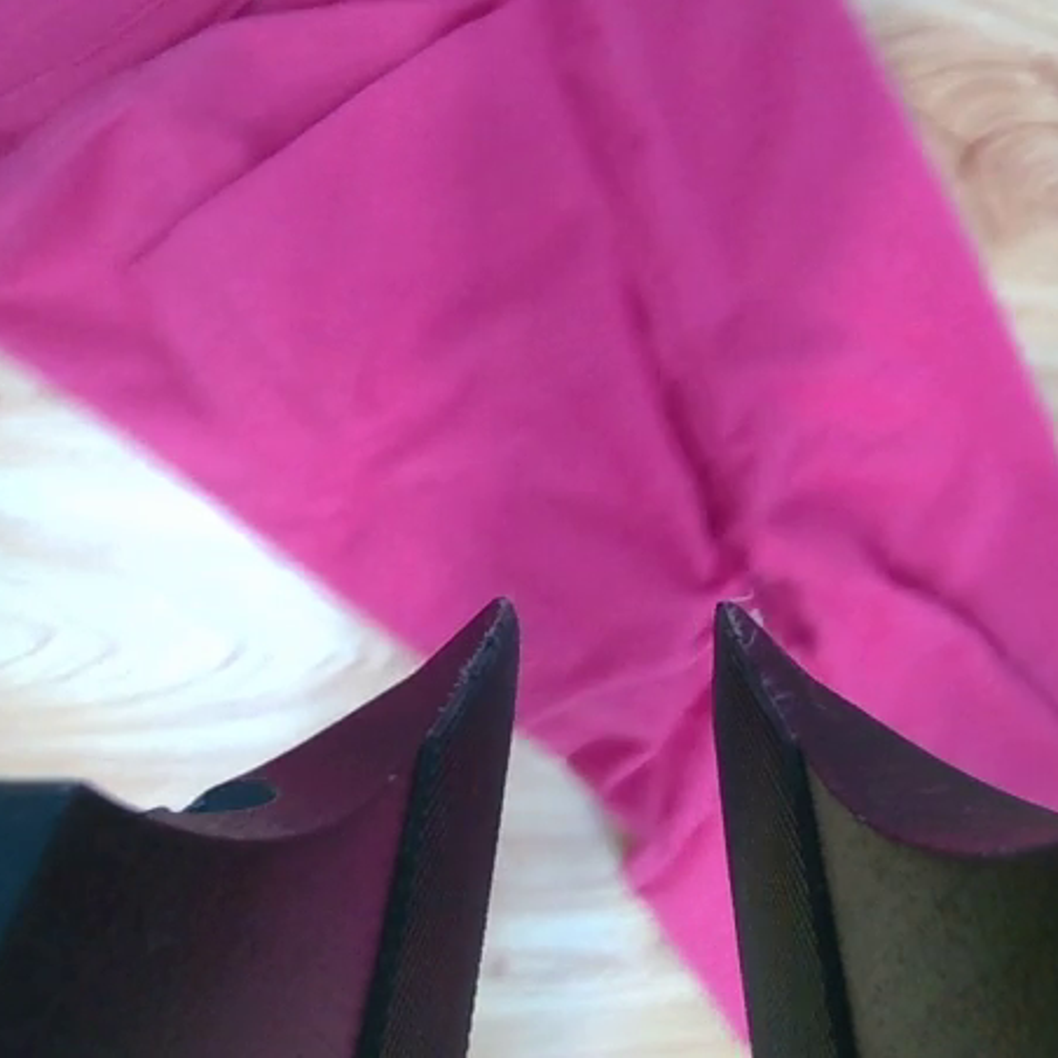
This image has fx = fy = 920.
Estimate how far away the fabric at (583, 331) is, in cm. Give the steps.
Actual span ≈ 20.4 cm
Endpoints: (354, 597), (850, 24)
Span in pixels = √((850 − 354)² + (597 − 24)²) = 758 px
Distance from the camera = focal length × actual span / span in pixels = 920 × 20.4 / 758 = 24.8 cm
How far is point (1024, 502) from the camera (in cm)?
29.1
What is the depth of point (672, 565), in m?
0.272
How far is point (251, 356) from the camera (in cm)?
23.3
